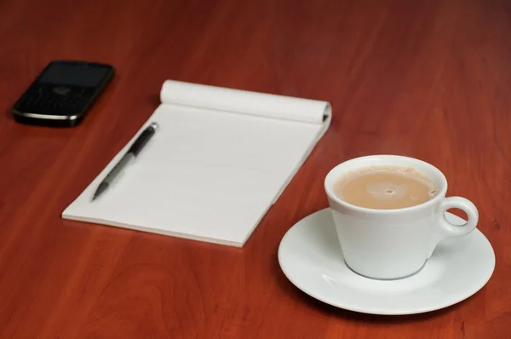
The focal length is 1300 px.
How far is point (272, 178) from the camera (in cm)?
108.9
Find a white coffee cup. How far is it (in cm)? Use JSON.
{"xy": [394, 226], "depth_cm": 90.6}
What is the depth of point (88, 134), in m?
1.179
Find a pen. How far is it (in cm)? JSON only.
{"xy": [126, 159], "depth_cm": 111.4}
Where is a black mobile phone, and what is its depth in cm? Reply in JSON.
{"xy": [62, 93], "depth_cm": 121.7}
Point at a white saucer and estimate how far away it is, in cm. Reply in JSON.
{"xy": [381, 295], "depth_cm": 92.0}
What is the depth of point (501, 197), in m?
1.040
